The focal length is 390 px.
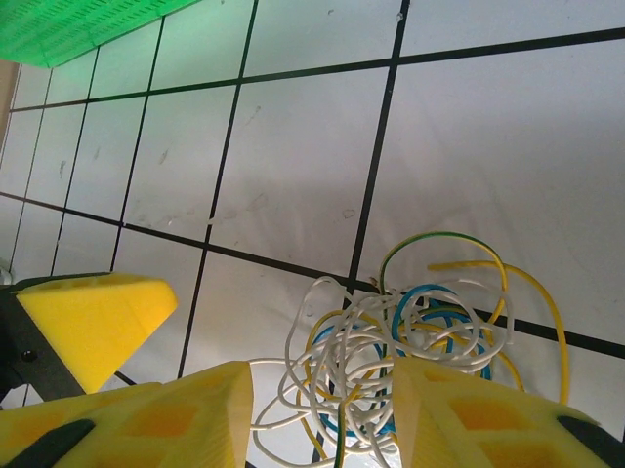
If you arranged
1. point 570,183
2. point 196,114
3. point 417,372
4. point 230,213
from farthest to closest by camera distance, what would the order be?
point 196,114 → point 230,213 → point 570,183 → point 417,372

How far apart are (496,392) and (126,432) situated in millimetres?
65

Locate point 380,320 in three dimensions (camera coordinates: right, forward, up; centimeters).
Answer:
(2.2, 12.7, -2.7)

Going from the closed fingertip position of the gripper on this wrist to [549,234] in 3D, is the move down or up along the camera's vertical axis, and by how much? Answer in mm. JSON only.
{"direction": "up", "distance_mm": 36}

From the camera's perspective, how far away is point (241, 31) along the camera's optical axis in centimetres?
23.2

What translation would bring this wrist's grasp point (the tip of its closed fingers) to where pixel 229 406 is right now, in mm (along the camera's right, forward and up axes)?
(-18, -19, 2)

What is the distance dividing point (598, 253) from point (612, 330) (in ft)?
0.077

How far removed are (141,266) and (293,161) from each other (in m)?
0.139

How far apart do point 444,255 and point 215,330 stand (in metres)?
0.132

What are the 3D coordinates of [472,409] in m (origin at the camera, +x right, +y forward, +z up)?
(0.030, 0.071, -0.032)

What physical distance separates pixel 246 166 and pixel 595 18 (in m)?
0.161

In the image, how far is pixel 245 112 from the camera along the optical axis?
8.73 inches

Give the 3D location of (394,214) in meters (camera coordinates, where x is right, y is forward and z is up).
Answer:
(0.034, 0.161, 0.010)

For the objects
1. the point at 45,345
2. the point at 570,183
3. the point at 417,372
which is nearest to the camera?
the point at 417,372

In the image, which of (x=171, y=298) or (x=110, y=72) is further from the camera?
(x=110, y=72)

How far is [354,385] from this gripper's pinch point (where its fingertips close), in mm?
42

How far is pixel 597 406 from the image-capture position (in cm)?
11.5

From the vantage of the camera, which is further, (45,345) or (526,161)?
(45,345)

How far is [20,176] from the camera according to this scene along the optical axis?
0.417 m

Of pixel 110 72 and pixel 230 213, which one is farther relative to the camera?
pixel 110 72

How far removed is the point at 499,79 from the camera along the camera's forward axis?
0.143 m

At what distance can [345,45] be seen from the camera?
18.7 centimetres

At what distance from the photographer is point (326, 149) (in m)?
0.185

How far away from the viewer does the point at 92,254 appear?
0.997ft

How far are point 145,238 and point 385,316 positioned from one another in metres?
0.193

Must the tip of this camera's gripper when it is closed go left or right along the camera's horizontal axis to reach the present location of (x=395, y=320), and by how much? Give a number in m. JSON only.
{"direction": "right", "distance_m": 0.025}

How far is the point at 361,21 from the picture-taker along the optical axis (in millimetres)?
183
